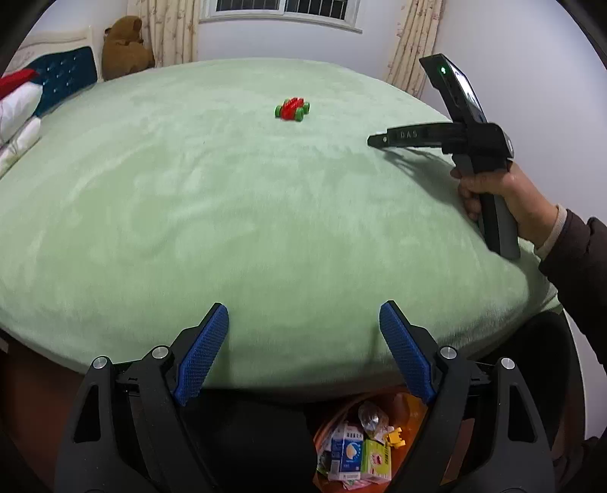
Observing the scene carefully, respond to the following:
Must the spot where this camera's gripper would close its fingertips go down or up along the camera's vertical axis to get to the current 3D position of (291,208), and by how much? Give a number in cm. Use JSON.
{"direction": "up", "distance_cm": 6.6}

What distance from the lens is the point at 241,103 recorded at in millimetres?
372

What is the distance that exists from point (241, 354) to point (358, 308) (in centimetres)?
7.7

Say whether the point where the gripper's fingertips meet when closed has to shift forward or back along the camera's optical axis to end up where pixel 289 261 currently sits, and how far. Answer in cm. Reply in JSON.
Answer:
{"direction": "forward", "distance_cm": 2.5}

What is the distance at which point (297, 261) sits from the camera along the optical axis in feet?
0.51

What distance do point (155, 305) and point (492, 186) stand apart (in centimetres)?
29.2

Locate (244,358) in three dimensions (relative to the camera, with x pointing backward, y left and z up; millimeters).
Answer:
(-123, 35, -65)

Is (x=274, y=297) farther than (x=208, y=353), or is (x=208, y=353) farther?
(x=274, y=297)

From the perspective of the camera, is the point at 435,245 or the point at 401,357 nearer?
the point at 401,357

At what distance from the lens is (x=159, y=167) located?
21.2 cm

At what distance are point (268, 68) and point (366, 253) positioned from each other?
3.145ft

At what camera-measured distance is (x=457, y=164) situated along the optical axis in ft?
0.64

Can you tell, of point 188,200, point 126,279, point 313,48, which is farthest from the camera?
point 313,48

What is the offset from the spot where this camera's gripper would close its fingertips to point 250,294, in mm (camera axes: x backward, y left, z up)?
(-8, 33, 6)

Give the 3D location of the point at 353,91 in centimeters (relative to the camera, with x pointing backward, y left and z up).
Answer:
(-56.3, -13.9, 45.3)

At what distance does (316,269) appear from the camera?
15.4cm

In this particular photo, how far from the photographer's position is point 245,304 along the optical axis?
0.439ft

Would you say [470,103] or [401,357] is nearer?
[401,357]

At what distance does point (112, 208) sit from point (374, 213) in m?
0.25

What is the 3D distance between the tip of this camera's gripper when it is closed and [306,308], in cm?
0.8

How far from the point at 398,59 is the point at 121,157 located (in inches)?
99.24

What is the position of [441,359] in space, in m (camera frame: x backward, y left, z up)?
(-0.070, -0.051, -0.042)

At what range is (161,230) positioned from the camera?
15.7 centimetres

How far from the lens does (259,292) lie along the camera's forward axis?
0.458ft

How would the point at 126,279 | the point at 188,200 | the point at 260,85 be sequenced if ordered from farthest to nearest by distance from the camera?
the point at 260,85
the point at 188,200
the point at 126,279

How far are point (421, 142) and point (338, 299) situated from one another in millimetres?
181

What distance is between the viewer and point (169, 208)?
172mm
